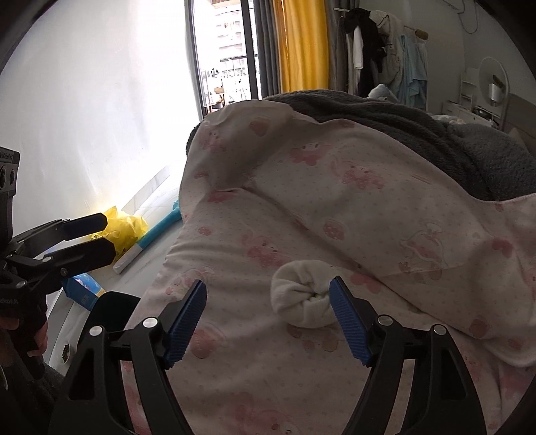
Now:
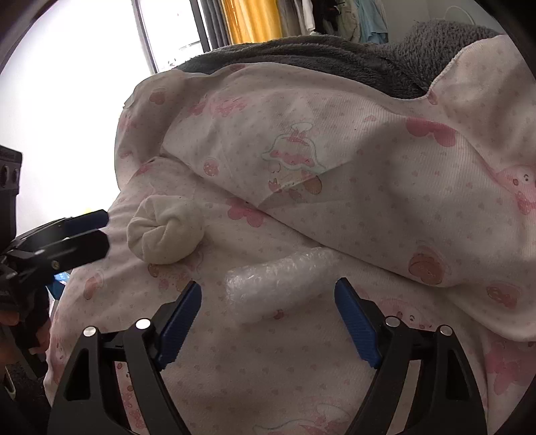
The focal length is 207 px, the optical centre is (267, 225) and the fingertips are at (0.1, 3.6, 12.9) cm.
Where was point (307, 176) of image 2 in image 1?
[434, 268]
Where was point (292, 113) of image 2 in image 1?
[425, 211]
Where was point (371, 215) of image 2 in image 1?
[461, 297]
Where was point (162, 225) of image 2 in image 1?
[324, 294]
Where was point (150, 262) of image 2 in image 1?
[294, 324]
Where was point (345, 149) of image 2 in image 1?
[462, 256]
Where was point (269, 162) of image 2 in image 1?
[404, 248]
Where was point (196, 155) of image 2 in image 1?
[316, 212]
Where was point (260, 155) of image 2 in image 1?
[398, 241]
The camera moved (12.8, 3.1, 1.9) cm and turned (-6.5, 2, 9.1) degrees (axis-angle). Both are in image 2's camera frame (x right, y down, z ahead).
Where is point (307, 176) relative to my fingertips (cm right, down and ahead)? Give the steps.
In image 1: (434, 268)
Lens distortion: too large to triangulate
Depth ~ 13.2 cm
Right of the camera ~ 2.6 cm
Down from the camera ~ -3.3 cm
From the fingertips = (right, down, depth) - fingertips = (2.6, -3.3, 13.2) - (0.1, 3.6, 12.9) = (2.5, -6.9, 0.3) cm
If I closed now, would that point be between the fingertips? no
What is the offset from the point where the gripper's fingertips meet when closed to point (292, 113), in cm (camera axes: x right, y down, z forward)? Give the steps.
In image 1: (425, 211)
Lens distortion: too large to triangulate
Depth ~ 14.4 cm
Right of the camera ~ 2.0 cm
Down from the camera ~ -8.8 cm
From the fingertips = (right, down, depth) - fingertips = (2.0, -8.8, 14.4) - (0.1, 3.6, 12.9) = (1.9, -12.4, 1.5) cm
If I closed now, would that point be between the fingertips? no
